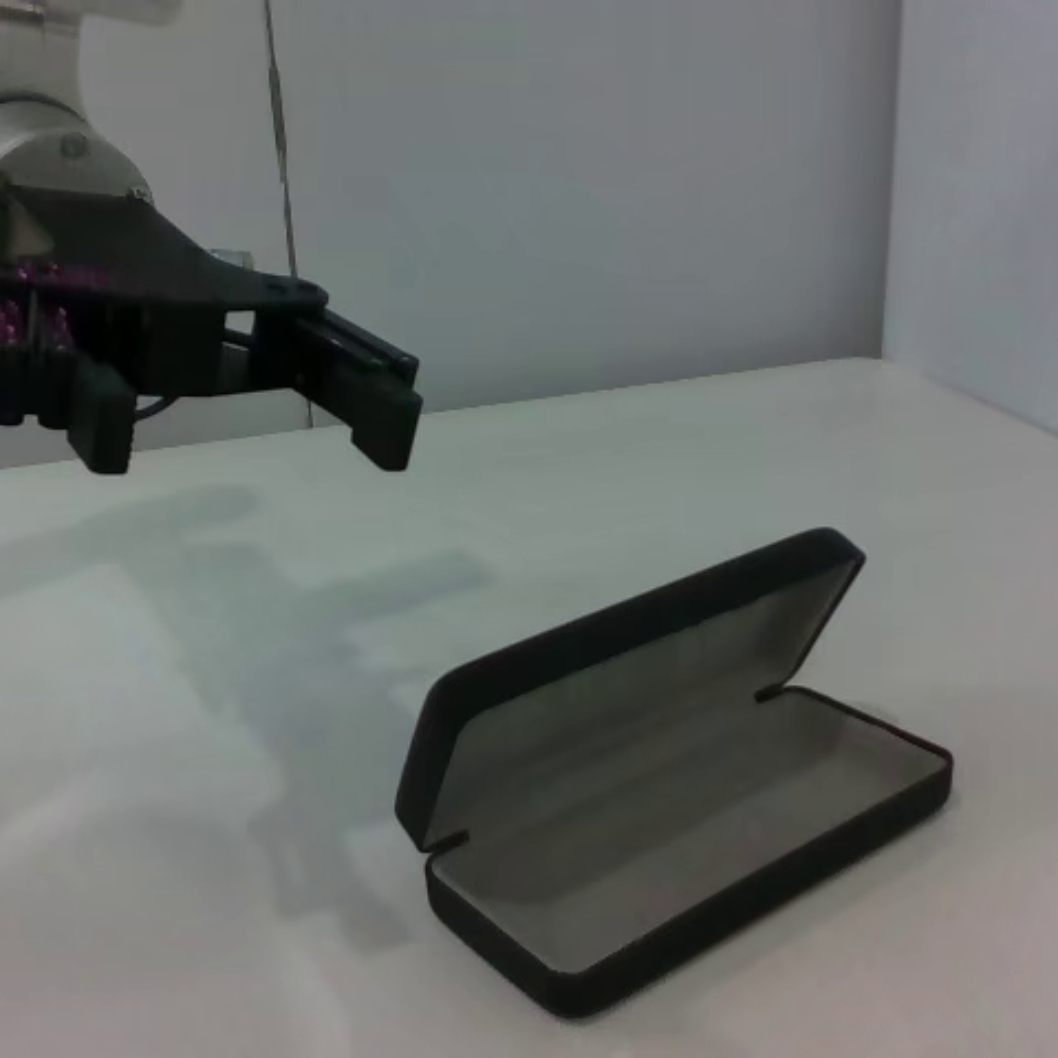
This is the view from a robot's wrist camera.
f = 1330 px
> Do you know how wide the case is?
Looks like 3.9 inches.
